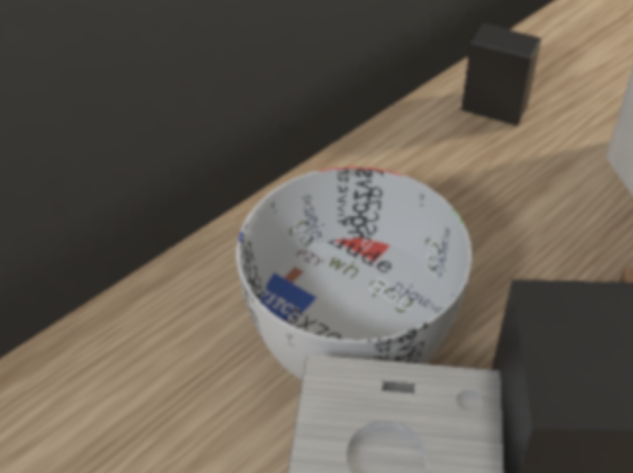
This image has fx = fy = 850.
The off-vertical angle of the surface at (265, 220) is 4 deg.
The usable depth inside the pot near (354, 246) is 1.8 in.
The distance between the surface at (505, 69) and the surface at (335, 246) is 5.9 in.
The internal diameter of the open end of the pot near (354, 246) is 4.1 in.
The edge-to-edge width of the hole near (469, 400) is 0.4 in.
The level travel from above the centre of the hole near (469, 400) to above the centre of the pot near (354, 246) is 3.7 in.
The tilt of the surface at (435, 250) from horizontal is 79 deg.
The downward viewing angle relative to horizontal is 48 deg.
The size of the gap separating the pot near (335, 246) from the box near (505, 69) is 4.7 in.
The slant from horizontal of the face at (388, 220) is 79 deg.
